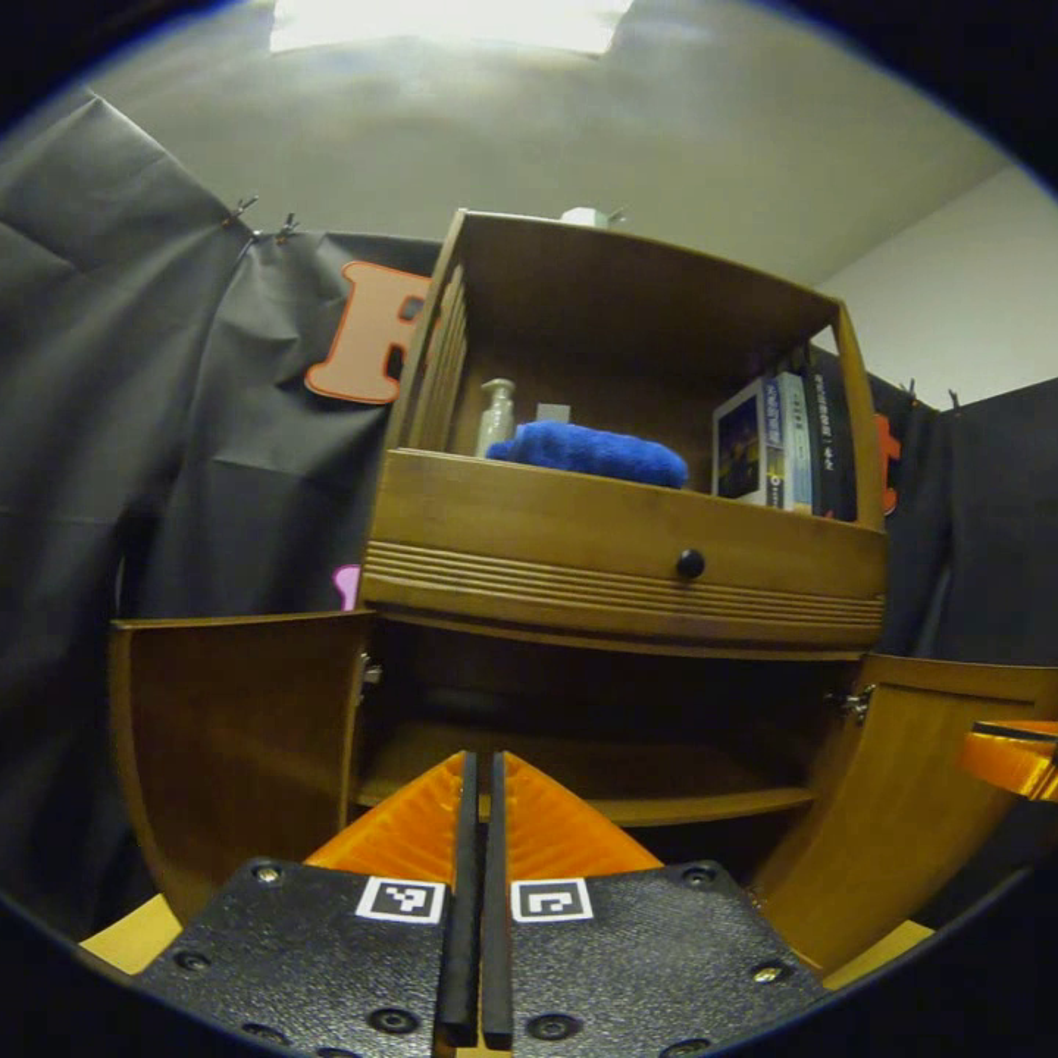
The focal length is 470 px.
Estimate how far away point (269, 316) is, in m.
0.717
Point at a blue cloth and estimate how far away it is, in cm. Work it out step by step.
Location: (562, 445)
Opposite edges: (512, 438), (685, 466)
Size in pixels = sqrt((685 - 512)^2 + (466 - 438)^2) = 175 px
Real size: about 16.7 cm
Depth = focal length * real size / size in pixels = 470 * 16.7 / 175 = 44.9 cm
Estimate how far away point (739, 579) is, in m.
0.372
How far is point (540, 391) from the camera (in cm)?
77.1
